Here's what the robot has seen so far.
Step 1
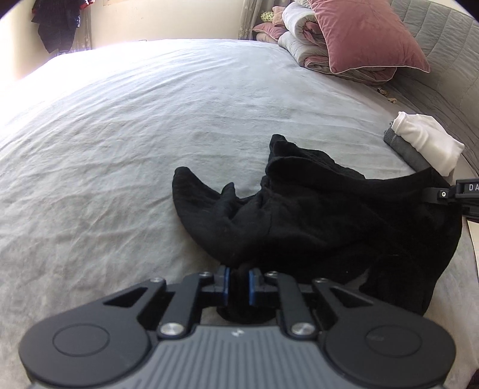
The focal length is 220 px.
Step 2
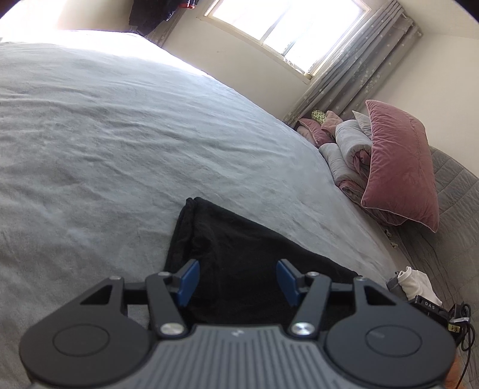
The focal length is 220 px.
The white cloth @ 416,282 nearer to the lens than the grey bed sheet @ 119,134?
no
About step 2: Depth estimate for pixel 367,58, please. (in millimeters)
1658 millimeters
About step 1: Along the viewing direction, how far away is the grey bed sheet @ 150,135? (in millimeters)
306 millimeters
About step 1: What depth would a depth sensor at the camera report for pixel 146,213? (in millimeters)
217 millimeters
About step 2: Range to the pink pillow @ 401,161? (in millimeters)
737 millimeters
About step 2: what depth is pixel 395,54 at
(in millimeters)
1563 millimeters
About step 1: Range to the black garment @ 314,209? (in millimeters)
195 millimeters
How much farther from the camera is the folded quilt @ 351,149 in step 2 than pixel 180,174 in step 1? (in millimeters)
687 millimeters
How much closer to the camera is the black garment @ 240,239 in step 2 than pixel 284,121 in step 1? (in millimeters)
122 millimeters
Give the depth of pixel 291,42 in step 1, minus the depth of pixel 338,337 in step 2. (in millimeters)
773 millimeters
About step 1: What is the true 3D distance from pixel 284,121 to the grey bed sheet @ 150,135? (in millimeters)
238 millimeters
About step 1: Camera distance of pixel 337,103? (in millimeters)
497 millimeters
